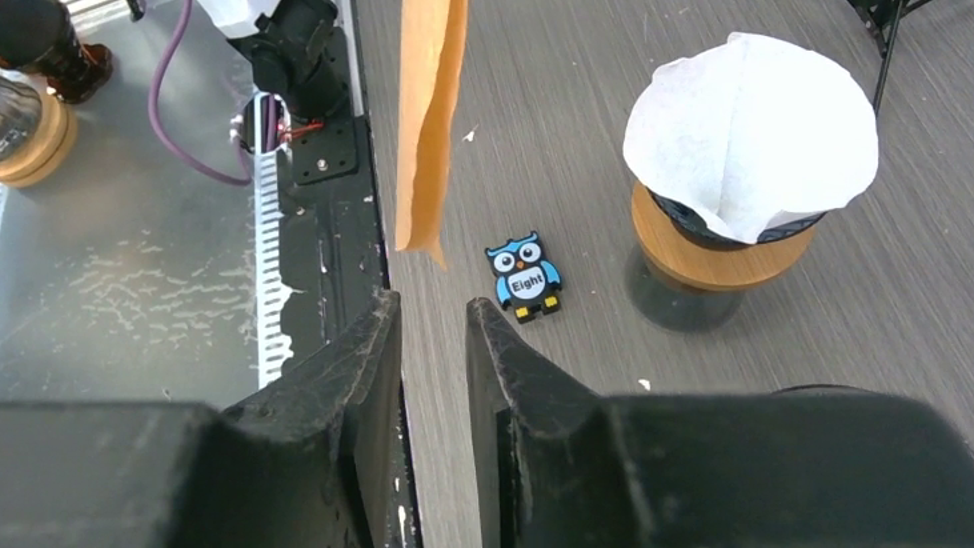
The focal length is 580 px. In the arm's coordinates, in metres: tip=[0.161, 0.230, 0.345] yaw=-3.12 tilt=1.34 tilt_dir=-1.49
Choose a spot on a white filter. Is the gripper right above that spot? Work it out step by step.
White filter: at (753, 132)
Going straight down, the gripper lands at: (533, 450)
Offset right in the image: about 0.132 m
Offset up in the image: about 0.118 m
Image right, in the arm's axes = (cos(yaw), sin(yaw)) = (cos(-3.12), sin(-3.12)) = (-1.000, -0.022)
Image up, in the arm's axes = (-sin(yaw), cos(yaw)) = (0.022, -1.000)
Move = offset right * image right + offset up * image up = 0.132 * (-1.000, -0.022) + 0.118 * (0.022, -1.000) = (-0.129, -0.121) m
Target = tip + move = (0.161, 0.230) + (-0.129, -0.121) = (0.032, 0.109) m
Length of the move = sqrt((-0.129)^2 + (-0.121)^2) = 0.177 m
Lined up (within 0.02 m)? 0.177 >= 0.02, so no
